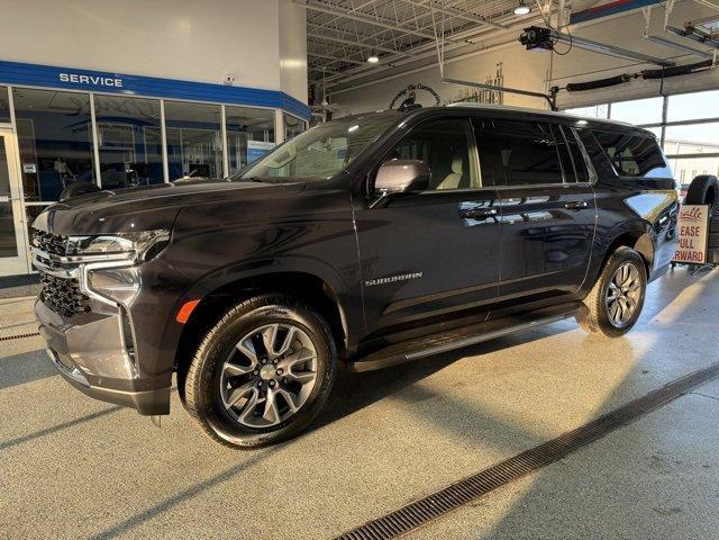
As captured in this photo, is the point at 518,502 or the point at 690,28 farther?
the point at 690,28

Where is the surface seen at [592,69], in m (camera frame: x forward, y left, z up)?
(15.41, -7.02, 6.04)

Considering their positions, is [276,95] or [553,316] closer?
[553,316]

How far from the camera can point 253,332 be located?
262 cm

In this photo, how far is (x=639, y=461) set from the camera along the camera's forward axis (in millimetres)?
2615

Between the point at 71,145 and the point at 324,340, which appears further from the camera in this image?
the point at 71,145

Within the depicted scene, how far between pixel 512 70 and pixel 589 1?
4264mm

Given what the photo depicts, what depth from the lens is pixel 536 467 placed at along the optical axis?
8.40ft

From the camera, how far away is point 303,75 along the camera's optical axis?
508 inches

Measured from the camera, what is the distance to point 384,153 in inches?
121

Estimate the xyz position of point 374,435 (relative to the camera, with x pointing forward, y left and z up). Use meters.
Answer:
(2.91, -0.09, -0.94)

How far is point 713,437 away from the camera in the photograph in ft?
9.45

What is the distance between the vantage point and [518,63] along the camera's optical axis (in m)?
17.4

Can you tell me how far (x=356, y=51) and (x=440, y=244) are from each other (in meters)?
19.4

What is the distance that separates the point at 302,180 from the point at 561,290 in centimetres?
232

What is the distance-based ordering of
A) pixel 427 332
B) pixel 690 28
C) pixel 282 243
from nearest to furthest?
1. pixel 282 243
2. pixel 427 332
3. pixel 690 28

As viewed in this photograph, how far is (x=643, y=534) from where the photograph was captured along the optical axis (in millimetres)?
2078

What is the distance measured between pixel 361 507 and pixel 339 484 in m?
0.21

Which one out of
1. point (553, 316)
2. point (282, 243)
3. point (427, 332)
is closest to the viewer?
point (282, 243)

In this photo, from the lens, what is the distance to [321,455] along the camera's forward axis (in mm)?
2713

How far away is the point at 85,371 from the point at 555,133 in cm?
364

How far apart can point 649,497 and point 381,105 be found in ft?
74.8

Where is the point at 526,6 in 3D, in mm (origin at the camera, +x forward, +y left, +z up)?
(13578, -4425, 6987)
